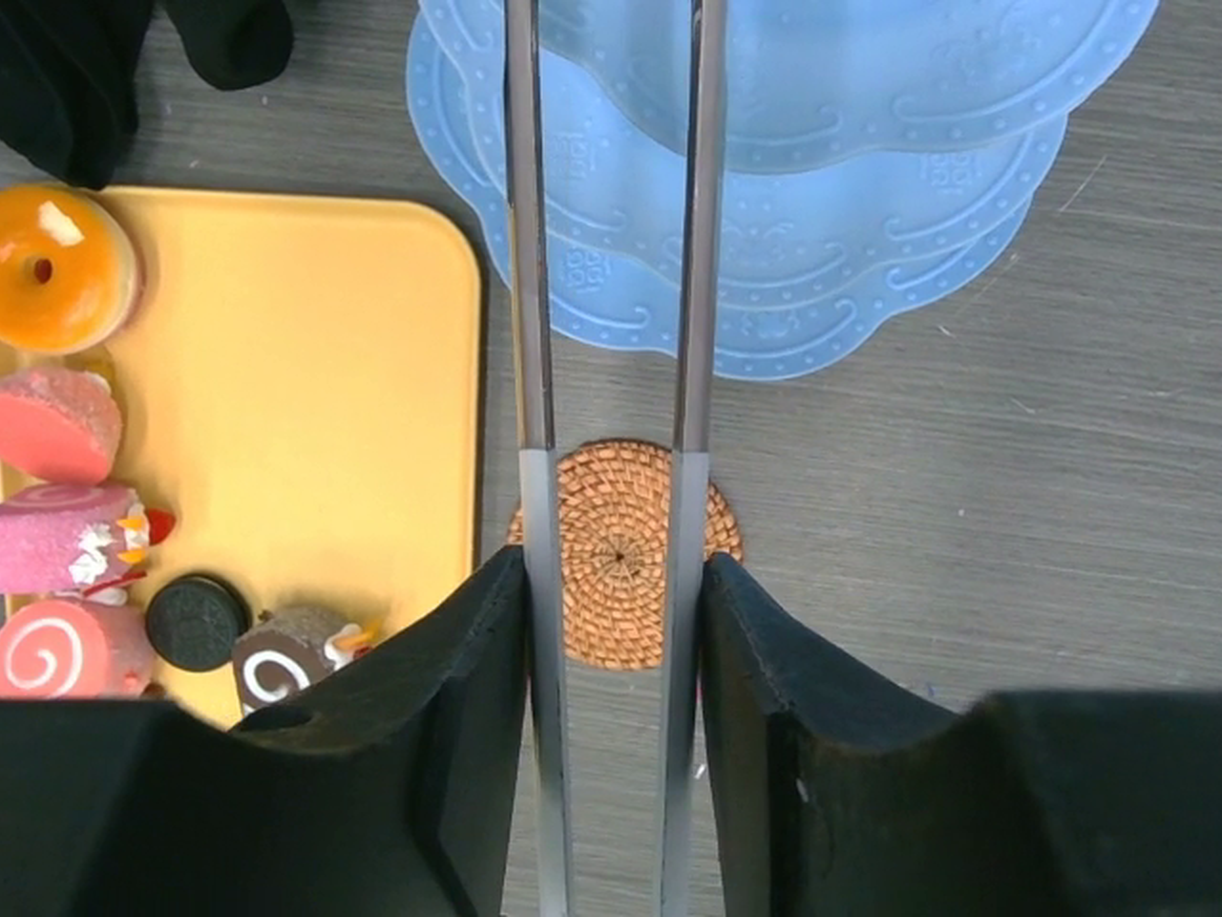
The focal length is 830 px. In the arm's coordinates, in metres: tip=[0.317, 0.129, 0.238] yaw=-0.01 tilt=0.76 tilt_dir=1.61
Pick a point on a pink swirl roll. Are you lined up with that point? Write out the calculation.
Pink swirl roll: at (73, 650)
Going straight down, the gripper lands at: (642, 452)
Offset right in the picture ~ -0.247 m
Offset up in the picture ~ -0.083 m
Picture right, in the arm's axes = (cos(yaw), sin(yaw)) = (cos(-0.01), sin(-0.01)) = (1.000, -0.010)
Picture up, in the arm's axes = (-sin(yaw), cos(yaw)) = (0.010, 1.000)
Move = offset right * picture right + offset up * picture up = -0.247 * (1.000, -0.010) + (-0.083) * (0.010, 1.000) = (-0.248, -0.081) m
New position = tip + move = (0.317, 0.129) + (-0.248, -0.081) = (0.069, 0.048) m
Length of the move = sqrt((-0.248)**2 + (-0.081)**2) = 0.261 m
Lined up (within 0.02 m)? 0.261 >= 0.02, so no
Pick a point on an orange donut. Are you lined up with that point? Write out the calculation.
Orange donut: at (44, 256)
Going straight down, the gripper lands at: (642, 452)
Offset right in the picture ~ -0.248 m
Offset up in the picture ~ 0.085 m
Picture right, in the arm's axes = (cos(yaw), sin(yaw)) = (cos(-0.01), sin(-0.01)) = (1.000, -0.010)
Picture up, in the arm's axes = (-sin(yaw), cos(yaw)) = (0.010, 1.000)
Move = offset right * picture right + offset up * picture up = -0.248 * (1.000, -0.010) + 0.085 * (0.010, 1.000) = (-0.247, 0.087) m
New position = tip + move = (0.317, 0.129) + (-0.247, 0.087) = (0.070, 0.216) m
Length of the move = sqrt((-0.247)**2 + 0.087**2) = 0.262 m
Lined up (within 0.02 m)? 0.262 >= 0.02, so no
